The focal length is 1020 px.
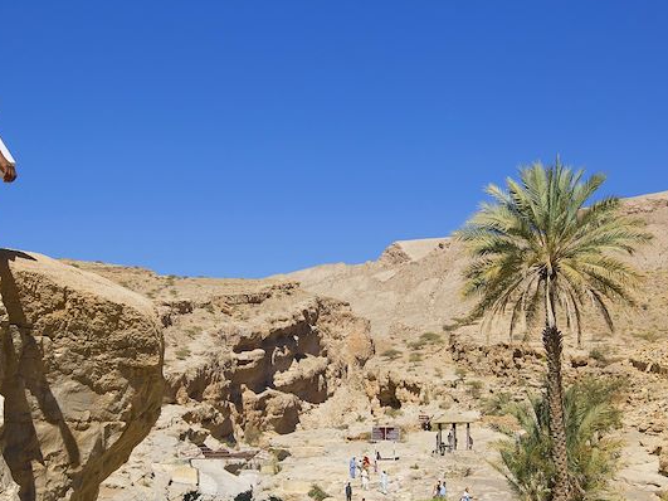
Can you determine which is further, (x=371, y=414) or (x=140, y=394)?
(x=371, y=414)

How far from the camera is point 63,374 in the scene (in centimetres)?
617

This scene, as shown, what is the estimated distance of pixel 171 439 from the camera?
3096cm

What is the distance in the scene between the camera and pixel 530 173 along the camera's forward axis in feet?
53.5

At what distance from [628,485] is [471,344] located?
2109cm

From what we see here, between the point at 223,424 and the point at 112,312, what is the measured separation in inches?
1183

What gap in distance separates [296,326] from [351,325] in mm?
6164

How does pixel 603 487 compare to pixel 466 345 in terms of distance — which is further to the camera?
pixel 466 345

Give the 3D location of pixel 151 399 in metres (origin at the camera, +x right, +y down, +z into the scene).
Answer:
(-1.24, 1.01, 6.88)

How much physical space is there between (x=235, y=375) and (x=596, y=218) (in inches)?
927

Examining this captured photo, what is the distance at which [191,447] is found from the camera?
103 feet

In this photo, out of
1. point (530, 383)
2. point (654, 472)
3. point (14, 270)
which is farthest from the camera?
point (530, 383)

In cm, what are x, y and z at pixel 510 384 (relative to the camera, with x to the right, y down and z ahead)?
(678, 517, 3975)

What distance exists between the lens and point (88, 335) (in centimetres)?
616

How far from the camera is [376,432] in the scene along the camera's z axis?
33858mm

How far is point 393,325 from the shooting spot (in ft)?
204

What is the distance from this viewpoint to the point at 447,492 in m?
24.1

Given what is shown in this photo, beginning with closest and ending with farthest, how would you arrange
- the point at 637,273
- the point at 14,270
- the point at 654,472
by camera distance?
the point at 14,270, the point at 637,273, the point at 654,472

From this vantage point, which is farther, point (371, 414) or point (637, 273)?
point (371, 414)

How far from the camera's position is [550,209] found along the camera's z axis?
15.9 meters

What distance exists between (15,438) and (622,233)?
473 inches

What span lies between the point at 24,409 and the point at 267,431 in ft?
109

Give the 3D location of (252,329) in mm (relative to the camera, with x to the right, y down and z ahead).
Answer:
(-3150, 3026, 39158)
